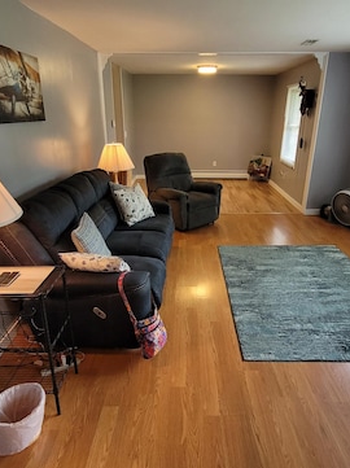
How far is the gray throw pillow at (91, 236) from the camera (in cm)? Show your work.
Edges: (84, 212), (109, 256)
Actual span: about 34.3 cm
Span in the image = sqrt((109 - 84)^2 + (256 - 212)^2) = 51 px
Focal length: about 330 px
Depth = focal length * actual span / span in the image = 330 * 34.3 / 51 = 221.9 cm
